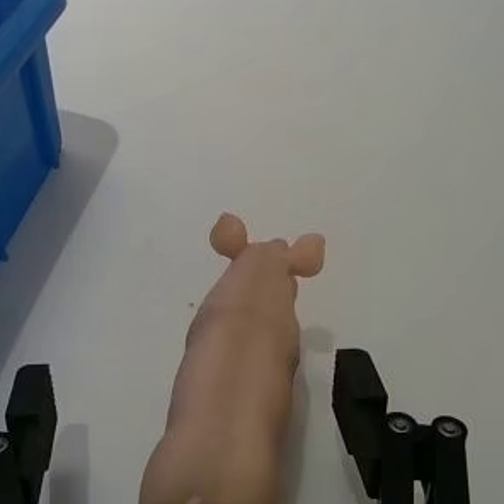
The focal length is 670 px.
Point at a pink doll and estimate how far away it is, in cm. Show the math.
Pixel: (244, 346)
Edge pixels: (181, 364), (295, 383)
Size in the image = √((295 − 181)² + (383 − 364)²) = 116 px
Physical size ≈ 2.7 cm
Distance = focal length × physical size / size in the image = 670 × 2.7 / 116 = 15.6 cm
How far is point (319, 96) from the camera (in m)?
0.286
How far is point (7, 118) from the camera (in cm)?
21.0
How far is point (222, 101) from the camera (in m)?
0.286
